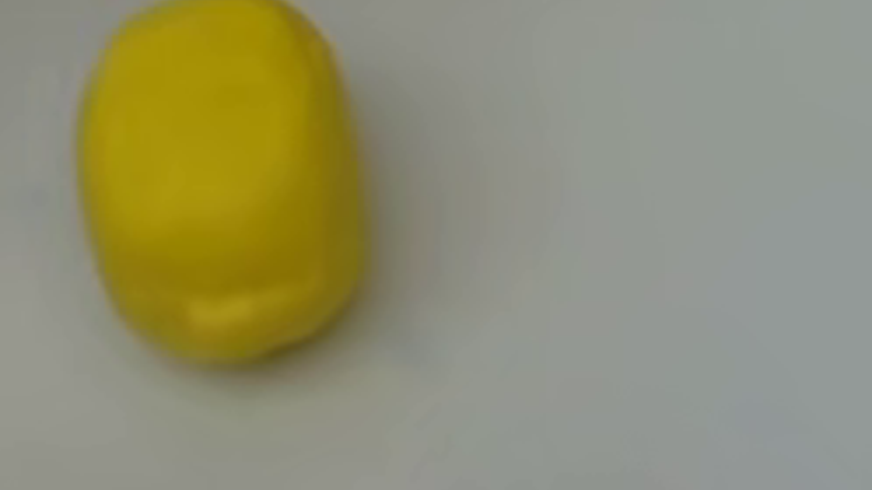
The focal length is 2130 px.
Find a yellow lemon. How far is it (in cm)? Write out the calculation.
Location: (218, 169)
Opposite edges: (86, 199), (355, 154)
Span in the image = √((355 - 86)² + (199 - 154)²) = 273 px
Actual span ≈ 5.3 cm
Distance from the camera = focal length × actual span / span in the image = 2130 × 5.3 / 273 = 41.4 cm
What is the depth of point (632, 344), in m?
0.44
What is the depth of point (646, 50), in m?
0.49
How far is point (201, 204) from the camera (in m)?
0.41
